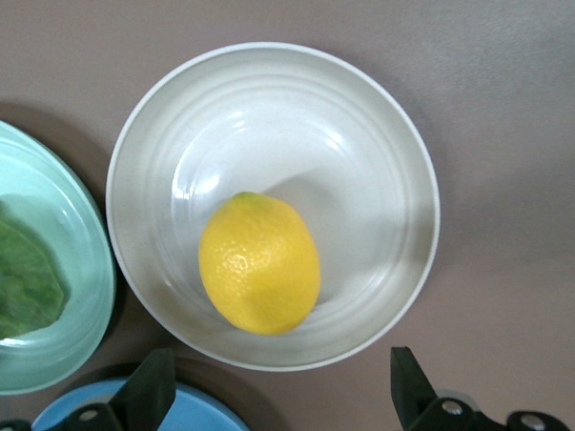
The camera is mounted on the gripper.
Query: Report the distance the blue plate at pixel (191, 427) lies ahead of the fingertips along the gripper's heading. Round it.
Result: Around 9 centimetres forward.
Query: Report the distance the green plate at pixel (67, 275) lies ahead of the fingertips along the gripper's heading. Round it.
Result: Around 10 centimetres forward.
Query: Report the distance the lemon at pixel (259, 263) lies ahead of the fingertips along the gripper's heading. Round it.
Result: Around 2 centimetres forward.
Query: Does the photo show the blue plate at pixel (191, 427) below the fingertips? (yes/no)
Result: Yes.
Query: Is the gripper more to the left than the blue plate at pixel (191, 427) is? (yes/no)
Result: no
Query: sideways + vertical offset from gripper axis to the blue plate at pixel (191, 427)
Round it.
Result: Move 7 centimetres left and 10 centimetres down.
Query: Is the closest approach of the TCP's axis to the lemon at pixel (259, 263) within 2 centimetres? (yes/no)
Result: no
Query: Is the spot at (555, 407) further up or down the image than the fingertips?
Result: The spot at (555, 407) is further down in the image.
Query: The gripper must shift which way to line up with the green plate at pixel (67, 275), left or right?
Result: Should be left.
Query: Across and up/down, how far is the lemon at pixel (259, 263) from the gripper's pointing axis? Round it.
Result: The gripper should go 1 centimetre left and 4 centimetres up.
